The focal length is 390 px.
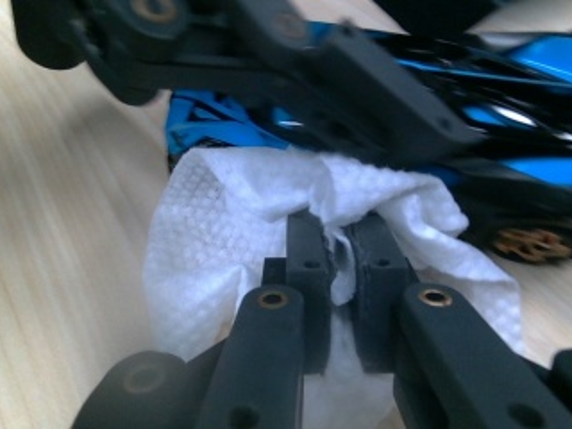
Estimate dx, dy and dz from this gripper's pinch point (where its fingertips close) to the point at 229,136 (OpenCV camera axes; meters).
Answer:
(-0.029, -0.029, 0.004)

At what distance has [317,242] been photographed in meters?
0.08

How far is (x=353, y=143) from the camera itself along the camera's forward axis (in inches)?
3.32

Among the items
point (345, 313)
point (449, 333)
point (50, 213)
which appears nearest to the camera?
point (449, 333)

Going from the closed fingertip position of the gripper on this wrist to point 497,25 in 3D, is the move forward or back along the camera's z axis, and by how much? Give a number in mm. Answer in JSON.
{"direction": "forward", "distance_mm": 40}

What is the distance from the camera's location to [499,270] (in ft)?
0.28

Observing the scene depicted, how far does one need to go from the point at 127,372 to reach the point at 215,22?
0.182 ft

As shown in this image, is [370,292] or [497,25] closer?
[370,292]

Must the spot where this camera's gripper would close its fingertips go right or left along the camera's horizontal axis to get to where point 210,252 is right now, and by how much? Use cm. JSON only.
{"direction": "left", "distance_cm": 3.0}

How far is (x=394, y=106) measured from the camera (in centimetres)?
7.3

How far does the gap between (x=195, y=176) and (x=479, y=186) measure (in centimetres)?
6.8

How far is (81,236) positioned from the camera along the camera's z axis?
0.14 meters

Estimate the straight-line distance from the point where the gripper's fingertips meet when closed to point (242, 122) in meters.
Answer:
0.04

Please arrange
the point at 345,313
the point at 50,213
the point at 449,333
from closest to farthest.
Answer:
the point at 449,333 < the point at 345,313 < the point at 50,213

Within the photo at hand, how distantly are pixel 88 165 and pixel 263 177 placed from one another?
0.09 metres

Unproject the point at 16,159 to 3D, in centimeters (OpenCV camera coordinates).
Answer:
(-10.9, -2.2, 15.9)

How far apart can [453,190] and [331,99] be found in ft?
0.12

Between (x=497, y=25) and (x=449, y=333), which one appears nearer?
(x=449, y=333)

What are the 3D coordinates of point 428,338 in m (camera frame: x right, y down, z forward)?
(0.020, 0.017, 0.053)

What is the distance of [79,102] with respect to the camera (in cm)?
17.1

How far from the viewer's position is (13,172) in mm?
156

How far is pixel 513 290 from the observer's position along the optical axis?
0.09 m

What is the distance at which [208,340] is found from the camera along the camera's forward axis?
8.7 centimetres

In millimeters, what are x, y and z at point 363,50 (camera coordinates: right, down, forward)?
(14, -30, 70)

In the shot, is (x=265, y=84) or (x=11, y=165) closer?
(x=265, y=84)

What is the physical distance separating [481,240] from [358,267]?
1.67 inches

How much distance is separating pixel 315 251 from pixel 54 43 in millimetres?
123
